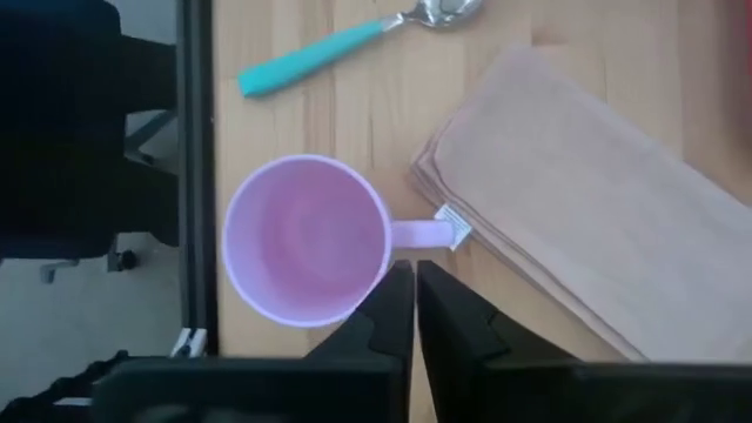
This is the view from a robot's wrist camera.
Side of the lilac mug located at (308, 239) with respect to the end effector: left or right?
Answer:
left
How much more forward travel do the fingers need to be level with the lilac mug located at (308, 239)?
Answer:
161 millimetres
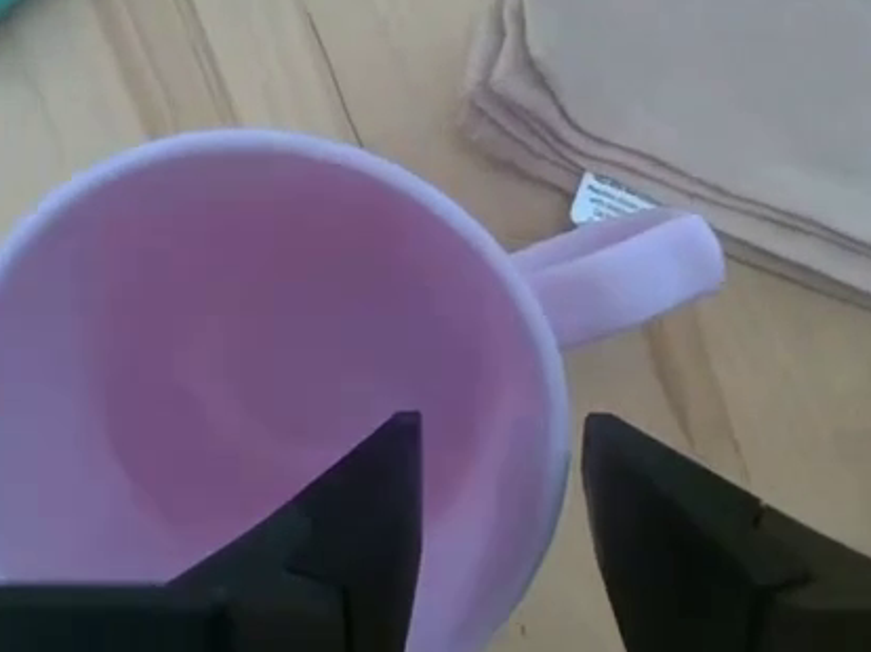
Side of the handle with respect to the end effector: left or right?
Answer:
right
How much more forward travel do the fingers need to be level with the lilac mug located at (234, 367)?
Answer:
40 millimetres
